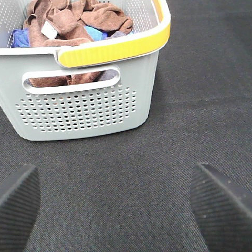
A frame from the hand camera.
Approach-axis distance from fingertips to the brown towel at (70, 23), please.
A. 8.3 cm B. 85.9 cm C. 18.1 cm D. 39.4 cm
D.
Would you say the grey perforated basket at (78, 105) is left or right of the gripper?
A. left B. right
A.
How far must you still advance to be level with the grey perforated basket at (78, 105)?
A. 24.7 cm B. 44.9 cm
A.
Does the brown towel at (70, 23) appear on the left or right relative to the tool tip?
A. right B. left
B.
